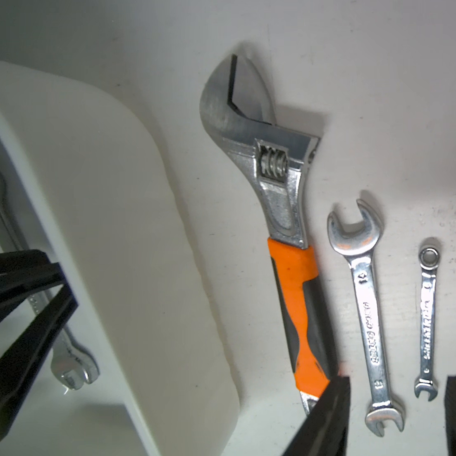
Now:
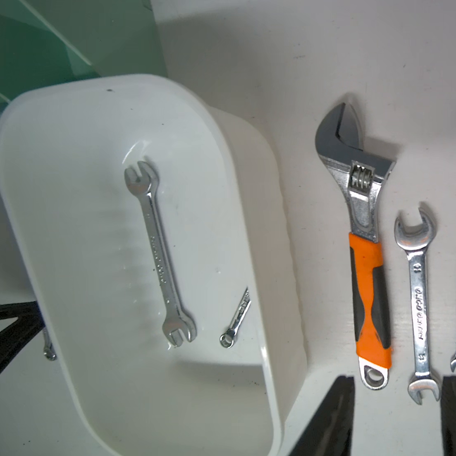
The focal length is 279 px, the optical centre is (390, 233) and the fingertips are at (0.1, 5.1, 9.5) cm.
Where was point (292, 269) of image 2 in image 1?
[202, 287]
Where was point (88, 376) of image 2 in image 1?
out of view
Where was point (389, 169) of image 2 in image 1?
[309, 149]
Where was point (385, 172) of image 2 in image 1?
[304, 153]
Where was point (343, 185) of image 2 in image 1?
[250, 174]
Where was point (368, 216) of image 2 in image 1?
[289, 214]
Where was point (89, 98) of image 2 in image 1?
out of view
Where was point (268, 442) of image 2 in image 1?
out of view
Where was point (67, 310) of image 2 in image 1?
out of view
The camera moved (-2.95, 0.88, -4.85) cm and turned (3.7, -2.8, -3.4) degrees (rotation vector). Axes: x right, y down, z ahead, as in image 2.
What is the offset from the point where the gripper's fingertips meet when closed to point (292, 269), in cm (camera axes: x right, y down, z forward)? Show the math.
Match in image 1: (202, 287)
Lens distortion: small
Without the rotation = (202, 287) rotated by (-3.7, 2.8, 3.4) degrees = (216, 293)
Parallax in x = 216 - 292 = -76 px
Pixels from centre = 216 - 390 = -174 px
Depth = (focal length * move right - pixels from centre * move ahead) / parallax = (279 * (-2.95) - (-174) * (-4.85)) / (-76) = (-823.05 - 843.9) / (-76) = -1666.95 / (-76) = 21.9 cm
Right of the camera = (x - centre x) * depth / focal length = (292 - 390) * 21.9 / 279 = -7.7 cm
Down from the camera = (y - centre y) * depth / focal length = (269 - 233) * 21.9 / 279 = 2.8 cm
Offset = (right, down, depth) - fingertips = (-7.7, 2.8, 21.9) - (0.1, 5.1, 9.5) = (-7.8, -2.3, 12.4) cm
Would closing now pinch that exact spot? no
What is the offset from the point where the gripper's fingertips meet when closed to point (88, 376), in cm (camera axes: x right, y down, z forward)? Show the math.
Match in image 1: out of view, so can't triangulate
Estimated depth ~ 21.6 cm
Right of the camera ~ -23.5 cm
Down from the camera ~ 10.4 cm
Offset = (right, down, depth) - fingertips = (-23.5, 10.4, 21.6) - (0.1, 5.1, 9.5) = (-23.6, 5.3, 12.1) cm
Would closing now pinch that exact spot? no
